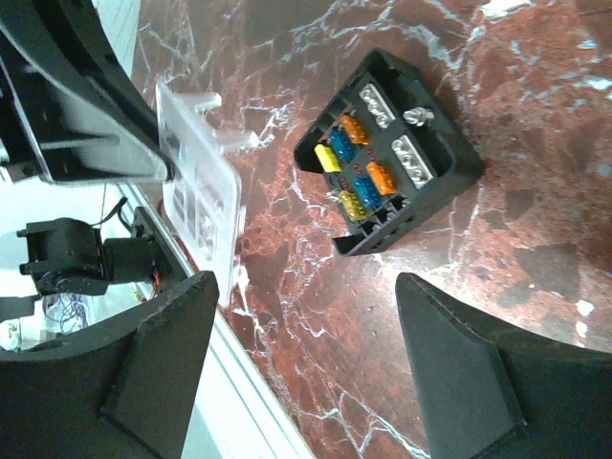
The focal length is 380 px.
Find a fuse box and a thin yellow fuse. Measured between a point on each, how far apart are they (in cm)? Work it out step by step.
Fuse box: at (400, 158), depth: about 19.6 cm
Thin yellow fuse: at (328, 160), depth: about 22.4 cm
Difference across the image: about 3.6 cm
Depth difference = 22.4 - 19.6 = 2.8 cm
Total distance = sqrt(difference across the image^2 + depth difference^2) = sqrt(3.6^2 + 2.8^2) = 4.6 cm
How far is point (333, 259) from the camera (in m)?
0.269
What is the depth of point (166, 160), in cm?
18.9
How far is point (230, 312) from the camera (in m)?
0.381
